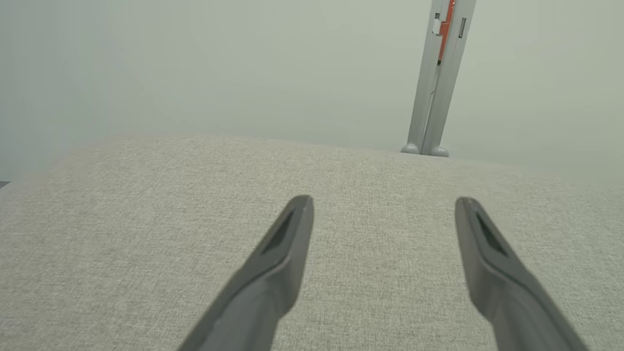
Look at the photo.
From where the picture was taken, pixel (104, 75) is about seventy-six centimetres away.
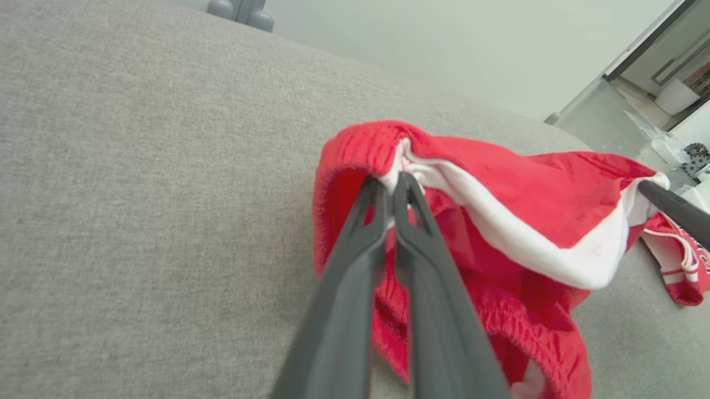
From where the picture was taken, pixel (692, 282) is about thirty-three centimetres away.
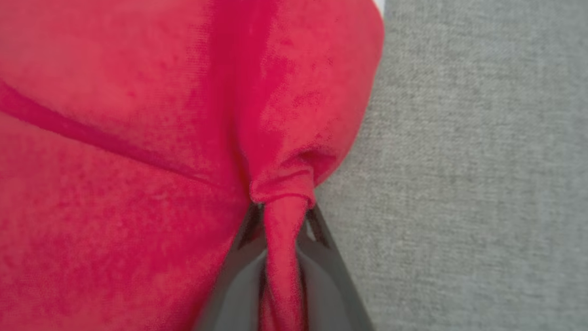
From where the picture was taken, pixel (498, 329) is about nine centimetres away.
